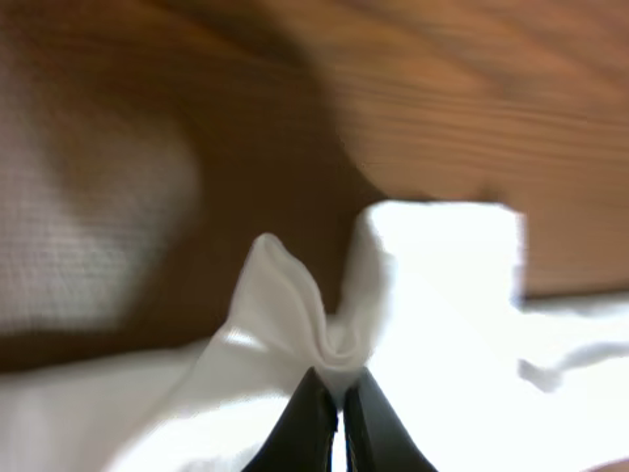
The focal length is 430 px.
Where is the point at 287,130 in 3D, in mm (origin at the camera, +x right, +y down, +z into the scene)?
(-8, -33, 133)

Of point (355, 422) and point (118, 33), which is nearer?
point (355, 422)

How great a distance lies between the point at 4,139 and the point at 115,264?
0.140ft

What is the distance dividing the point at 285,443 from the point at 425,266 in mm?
119

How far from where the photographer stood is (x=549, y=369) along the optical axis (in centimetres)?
21.8

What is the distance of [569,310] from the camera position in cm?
21.2

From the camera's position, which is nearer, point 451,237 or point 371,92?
point 371,92

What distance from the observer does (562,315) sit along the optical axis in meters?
0.210

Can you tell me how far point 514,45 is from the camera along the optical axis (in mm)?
148

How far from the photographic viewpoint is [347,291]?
16.3cm

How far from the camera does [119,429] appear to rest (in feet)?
0.473

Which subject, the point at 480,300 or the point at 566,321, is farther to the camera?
the point at 566,321

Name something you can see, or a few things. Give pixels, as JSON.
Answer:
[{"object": "white cloth", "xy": [442, 289]}]

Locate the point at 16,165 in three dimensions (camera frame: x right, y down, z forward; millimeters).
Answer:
(-77, -18, 114)

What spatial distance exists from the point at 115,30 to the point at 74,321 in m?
0.085

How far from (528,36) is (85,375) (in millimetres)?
191

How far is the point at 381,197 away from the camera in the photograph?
0.153 meters

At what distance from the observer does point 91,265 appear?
0.424 ft
